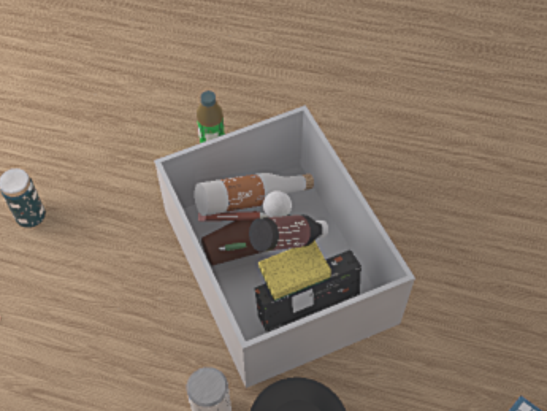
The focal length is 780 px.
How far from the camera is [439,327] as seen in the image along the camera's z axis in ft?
4.58

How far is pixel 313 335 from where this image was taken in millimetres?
1268

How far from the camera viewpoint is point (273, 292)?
1.29m

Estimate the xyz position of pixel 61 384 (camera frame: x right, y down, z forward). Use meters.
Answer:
(-0.373, 0.315, 1.329)

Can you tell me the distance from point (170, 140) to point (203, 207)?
289 mm

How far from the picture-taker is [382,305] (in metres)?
1.29

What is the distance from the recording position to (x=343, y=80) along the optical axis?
172.4 centimetres

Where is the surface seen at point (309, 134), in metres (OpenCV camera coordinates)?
(0.067, -0.133, 1.467)

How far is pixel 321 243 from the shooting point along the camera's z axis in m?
1.49

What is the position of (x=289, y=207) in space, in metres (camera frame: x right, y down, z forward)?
(0.027, 0.003, 1.389)

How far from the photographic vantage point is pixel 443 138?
5.354ft

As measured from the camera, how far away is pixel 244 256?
143.5cm

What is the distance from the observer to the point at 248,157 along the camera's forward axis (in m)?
1.50
